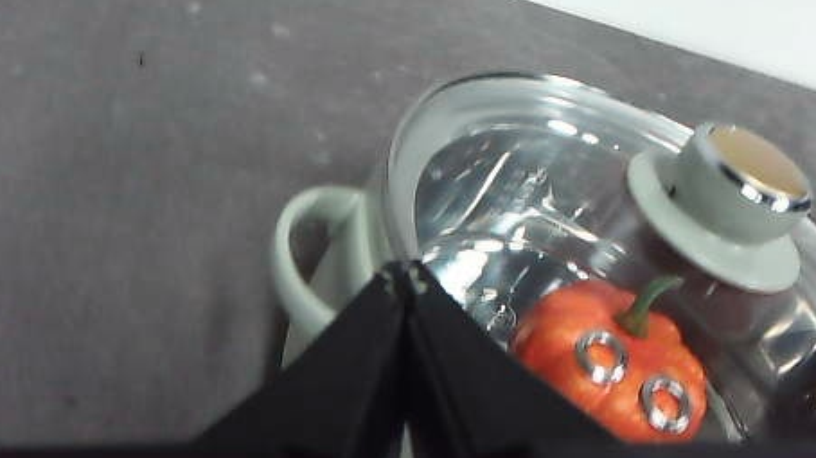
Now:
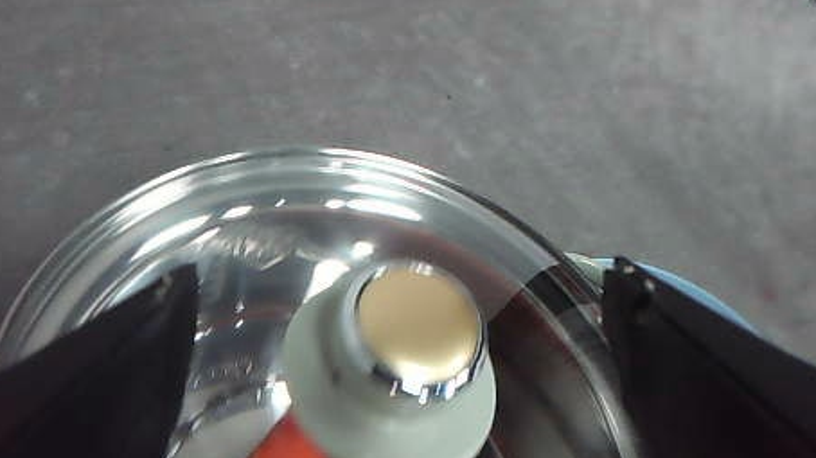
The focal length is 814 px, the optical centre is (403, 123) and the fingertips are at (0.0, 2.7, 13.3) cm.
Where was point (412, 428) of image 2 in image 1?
[730, 246]
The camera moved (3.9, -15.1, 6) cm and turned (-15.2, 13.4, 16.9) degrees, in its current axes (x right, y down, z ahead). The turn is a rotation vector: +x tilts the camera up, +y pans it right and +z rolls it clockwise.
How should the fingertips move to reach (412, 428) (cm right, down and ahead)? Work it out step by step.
Match in image 1: (730, 246)
Lens distortion: small
Without the rotation = (730, 246) rotated by (15.2, -13.4, -16.9) degrees = (517, -38)
Parallax in y = -38 - 428 = -466 px
Pixels from centre = -38 - 123 = -161 px
Depth = (focal length × move down - pixels from centre × move ahead) / parallax = (814 × (-15.1) - (-161) × 6) / (-466) = (-12291.4 - (-966)) / (-466) = -11325.4 / (-466) = 24.3 cm
Right of the camera = (x - centre x) × depth / focal length = (412 - 403) × 24.3 / 814 = 0.3 cm
Down from the camera = (y - centre y) × depth / focal length = (428 - 123) × 24.3 / 814 = 9.1 cm
Offset = (right, down, depth) - fingertips = (0.3, 9.1, 24.3) - (0.0, 2.7, 13.3) = (0.3, 6.4, 11.0) cm
Is that point where the fingertips would close? no
